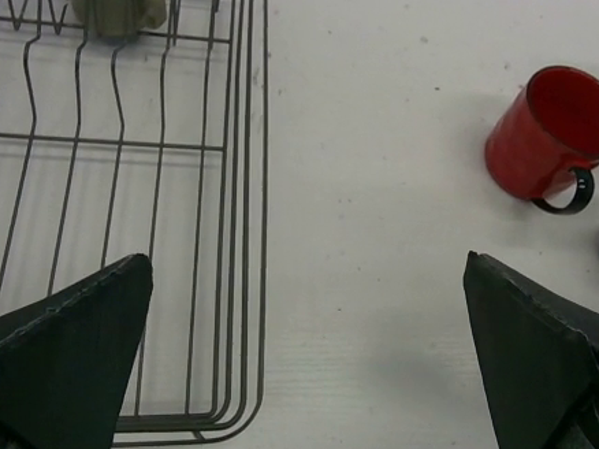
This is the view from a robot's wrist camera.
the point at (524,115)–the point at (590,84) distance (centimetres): 7.7
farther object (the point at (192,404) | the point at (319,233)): point at (319,233)
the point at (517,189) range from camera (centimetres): 45.1
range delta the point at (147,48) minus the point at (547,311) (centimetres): 36.8
